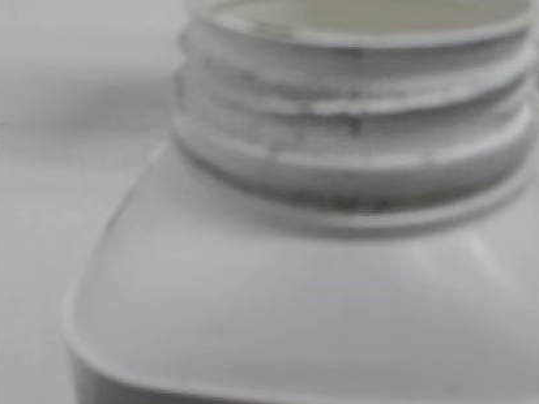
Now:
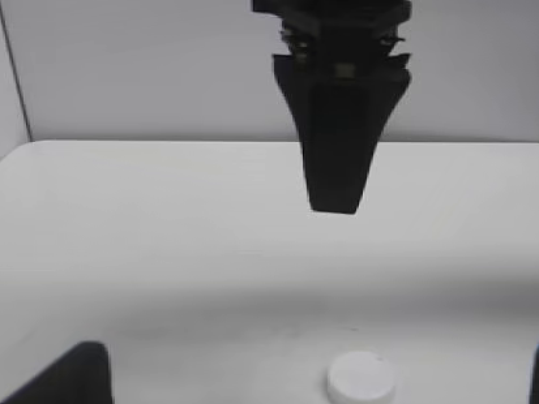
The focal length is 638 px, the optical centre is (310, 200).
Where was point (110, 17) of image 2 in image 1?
out of view
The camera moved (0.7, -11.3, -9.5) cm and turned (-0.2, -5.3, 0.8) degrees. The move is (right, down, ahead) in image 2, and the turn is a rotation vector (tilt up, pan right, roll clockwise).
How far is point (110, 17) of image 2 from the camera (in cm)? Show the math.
Same point in image 1: out of view, so can't triangulate
Estimated depth: about 67.4 cm
